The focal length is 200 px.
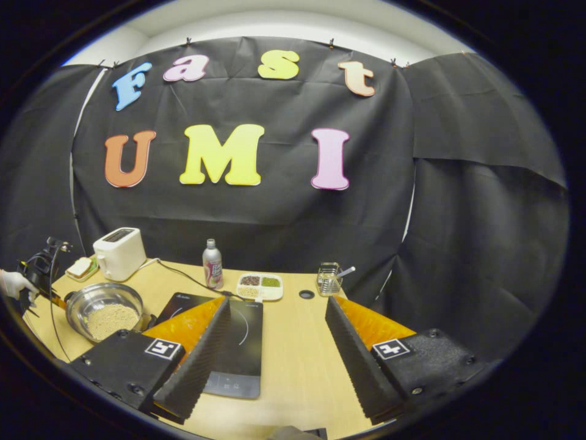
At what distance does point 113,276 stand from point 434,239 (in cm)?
128.4

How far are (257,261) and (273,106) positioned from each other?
0.808 meters

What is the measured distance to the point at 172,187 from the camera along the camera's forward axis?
74.3cm

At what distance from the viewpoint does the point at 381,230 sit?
2.876ft

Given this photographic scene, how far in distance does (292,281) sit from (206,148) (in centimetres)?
71.0

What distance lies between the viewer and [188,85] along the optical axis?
63.2 centimetres

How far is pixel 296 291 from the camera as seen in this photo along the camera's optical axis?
24.98 inches

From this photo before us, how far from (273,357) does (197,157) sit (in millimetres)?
857

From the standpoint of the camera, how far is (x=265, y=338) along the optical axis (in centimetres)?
40.7

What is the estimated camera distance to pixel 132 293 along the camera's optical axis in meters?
0.366

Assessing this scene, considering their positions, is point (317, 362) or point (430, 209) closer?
point (317, 362)

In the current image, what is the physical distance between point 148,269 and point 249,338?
57.3cm

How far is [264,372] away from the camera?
0.294 metres

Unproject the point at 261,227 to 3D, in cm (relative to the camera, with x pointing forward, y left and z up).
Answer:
(83.5, 13.3, -3.4)

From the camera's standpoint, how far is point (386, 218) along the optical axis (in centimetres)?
86.4

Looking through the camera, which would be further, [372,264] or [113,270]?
[372,264]

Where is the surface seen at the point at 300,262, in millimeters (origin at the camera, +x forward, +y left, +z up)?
(887, -37, -219)

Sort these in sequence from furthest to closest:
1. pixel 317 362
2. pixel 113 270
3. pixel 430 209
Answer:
pixel 430 209 > pixel 113 270 > pixel 317 362

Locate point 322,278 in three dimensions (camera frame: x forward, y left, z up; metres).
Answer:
(0.630, -0.101, -0.219)

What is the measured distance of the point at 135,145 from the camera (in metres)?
0.645

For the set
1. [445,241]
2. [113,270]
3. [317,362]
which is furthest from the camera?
[445,241]

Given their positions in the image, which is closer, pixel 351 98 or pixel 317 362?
pixel 317 362

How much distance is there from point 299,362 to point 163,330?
0.402 m
